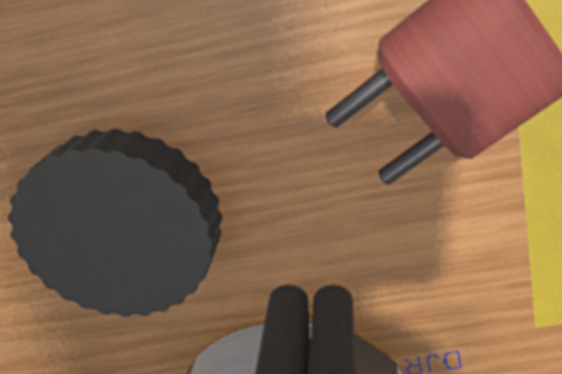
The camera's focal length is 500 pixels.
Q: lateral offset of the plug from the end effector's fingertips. 2.9 cm right
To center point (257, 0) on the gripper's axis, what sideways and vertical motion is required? 1.3 cm left, then 5.2 cm up
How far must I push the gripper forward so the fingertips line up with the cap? ~3.3 cm
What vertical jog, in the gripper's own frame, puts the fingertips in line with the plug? 4.2 cm up
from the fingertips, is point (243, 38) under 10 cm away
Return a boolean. true
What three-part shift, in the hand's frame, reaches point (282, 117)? 0.9 cm left, then 2.3 cm up, then 4.3 cm forward
